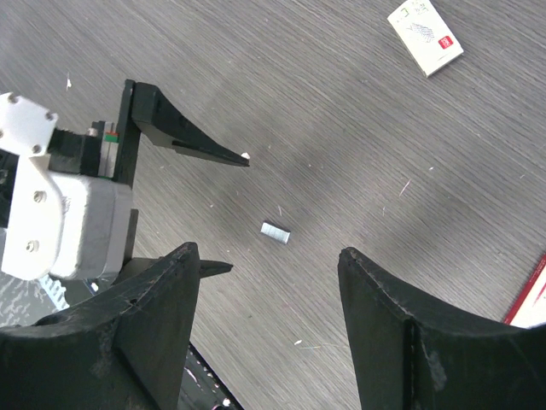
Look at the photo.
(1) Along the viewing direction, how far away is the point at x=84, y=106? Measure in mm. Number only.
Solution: 461
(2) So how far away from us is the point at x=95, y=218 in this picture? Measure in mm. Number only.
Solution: 149
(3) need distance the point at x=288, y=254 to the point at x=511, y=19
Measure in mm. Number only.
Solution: 256
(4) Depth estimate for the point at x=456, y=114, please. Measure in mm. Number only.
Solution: 286
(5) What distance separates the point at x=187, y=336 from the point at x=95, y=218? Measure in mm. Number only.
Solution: 62
